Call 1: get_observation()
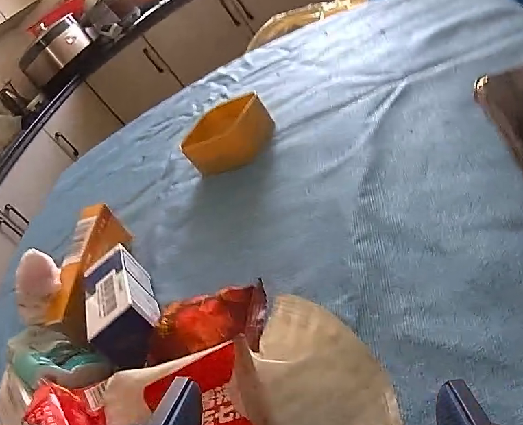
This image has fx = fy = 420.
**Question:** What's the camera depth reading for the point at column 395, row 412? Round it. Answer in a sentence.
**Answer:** The estimated depth of the point at column 395, row 412 from the camera is 13 centimetres.

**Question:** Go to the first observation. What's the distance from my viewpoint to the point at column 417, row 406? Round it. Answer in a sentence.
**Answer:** Measured from the camera, the point at column 417, row 406 is 14 centimetres away.

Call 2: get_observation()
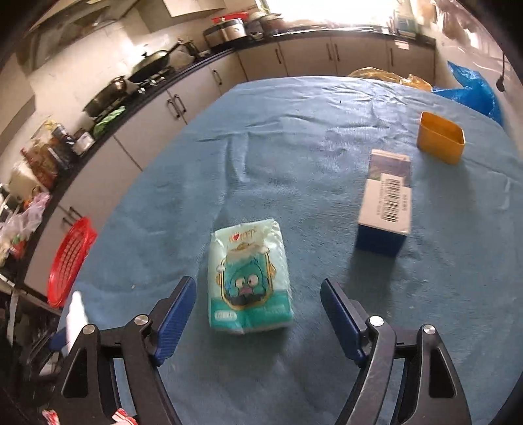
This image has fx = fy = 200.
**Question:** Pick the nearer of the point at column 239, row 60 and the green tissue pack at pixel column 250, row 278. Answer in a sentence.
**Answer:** Looking at the point at column 239, row 60 and the green tissue pack at pixel column 250, row 278, the camera sits closer to the green tissue pack at pixel column 250, row 278.

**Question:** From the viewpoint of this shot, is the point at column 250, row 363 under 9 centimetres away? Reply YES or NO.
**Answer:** NO.

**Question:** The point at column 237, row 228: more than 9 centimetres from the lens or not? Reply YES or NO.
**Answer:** YES.

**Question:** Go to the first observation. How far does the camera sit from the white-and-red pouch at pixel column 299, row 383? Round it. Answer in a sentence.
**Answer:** The distance from the camera to the white-and-red pouch at pixel column 299, row 383 is 14 centimetres.

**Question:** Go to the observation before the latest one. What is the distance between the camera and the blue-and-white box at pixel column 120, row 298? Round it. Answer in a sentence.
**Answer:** Judging by eye, the blue-and-white box at pixel column 120, row 298 is 23 centimetres from the camera.

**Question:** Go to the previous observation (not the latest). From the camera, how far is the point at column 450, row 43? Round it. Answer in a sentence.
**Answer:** The camera is separated from the point at column 450, row 43 by 30 centimetres.

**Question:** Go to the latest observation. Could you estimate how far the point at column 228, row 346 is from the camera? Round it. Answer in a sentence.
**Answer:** The point at column 228, row 346 lies at roughly 12 centimetres from the camera.

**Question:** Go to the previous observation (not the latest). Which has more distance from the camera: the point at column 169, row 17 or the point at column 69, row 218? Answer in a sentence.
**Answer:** From the camera's viewpoint, the farther of the point at column 69, row 218 and the point at column 169, row 17 is the point at column 169, row 17.

